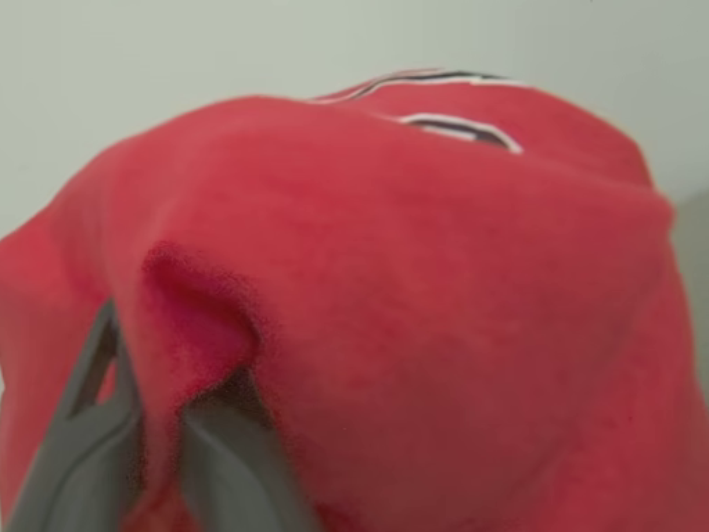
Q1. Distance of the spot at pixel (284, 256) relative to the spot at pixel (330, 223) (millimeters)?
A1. From the spot at pixel (330, 223) to the spot at pixel (284, 256) it is 7 mm.

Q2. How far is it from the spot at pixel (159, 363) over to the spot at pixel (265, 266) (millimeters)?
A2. The direct distance between the spot at pixel (159, 363) and the spot at pixel (265, 266) works out to 17 mm.

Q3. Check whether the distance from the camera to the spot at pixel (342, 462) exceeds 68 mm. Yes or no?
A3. yes

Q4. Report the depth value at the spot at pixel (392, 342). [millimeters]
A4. Looking through the camera, the spot at pixel (392, 342) is about 85 mm away.

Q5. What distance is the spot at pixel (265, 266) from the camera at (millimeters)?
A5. Along the camera's viewing axis, the spot at pixel (265, 266) is 78 mm out.

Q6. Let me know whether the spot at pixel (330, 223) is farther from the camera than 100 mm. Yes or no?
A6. no

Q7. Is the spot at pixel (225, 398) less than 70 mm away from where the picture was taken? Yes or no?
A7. no

